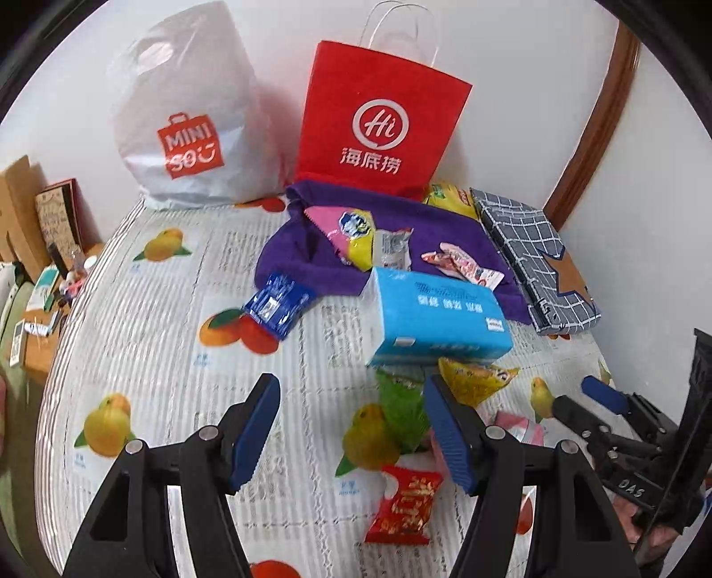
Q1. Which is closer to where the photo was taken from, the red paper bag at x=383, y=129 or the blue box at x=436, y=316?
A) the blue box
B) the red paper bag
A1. A

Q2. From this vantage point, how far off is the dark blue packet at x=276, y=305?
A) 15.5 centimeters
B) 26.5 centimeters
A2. B

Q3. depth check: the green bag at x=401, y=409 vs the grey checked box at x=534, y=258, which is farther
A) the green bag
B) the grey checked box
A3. B

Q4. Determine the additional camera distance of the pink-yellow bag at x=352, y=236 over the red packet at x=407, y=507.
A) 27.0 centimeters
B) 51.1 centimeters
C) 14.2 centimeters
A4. C

